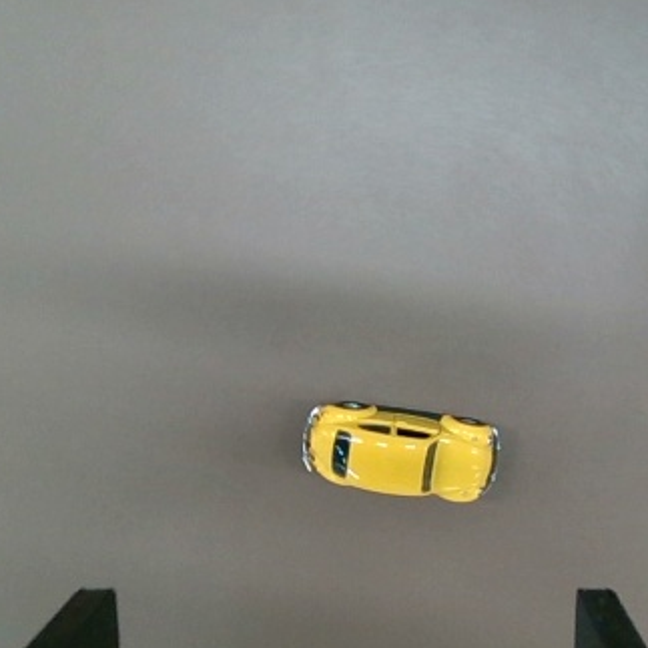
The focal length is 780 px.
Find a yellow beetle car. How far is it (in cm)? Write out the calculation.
Position in the image: (398, 452)
Endpoints: (303, 438), (493, 464)
Span in pixels = sqrt((493 - 303)^2 + (464 - 438)^2) = 192 px
Physical span: about 11.1 cm
Distance = focal length * physical span / span in pixels = 780 * 11.1 / 192 = 45.1 cm
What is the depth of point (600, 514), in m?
0.471
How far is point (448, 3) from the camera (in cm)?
42.8
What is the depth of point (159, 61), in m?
0.433
